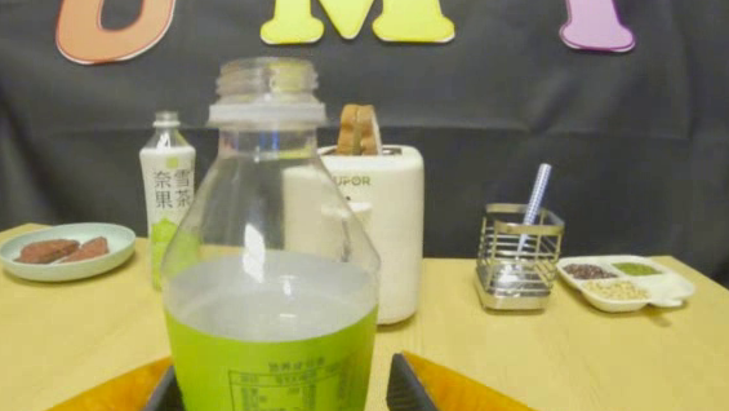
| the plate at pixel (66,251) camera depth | 46.0 cm |
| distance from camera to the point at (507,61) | 62.0 cm |
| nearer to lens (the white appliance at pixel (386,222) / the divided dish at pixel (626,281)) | The white appliance |
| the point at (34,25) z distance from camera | 59.8 cm |
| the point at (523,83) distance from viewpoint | 62.4 cm |
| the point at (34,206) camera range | 66.8 cm |
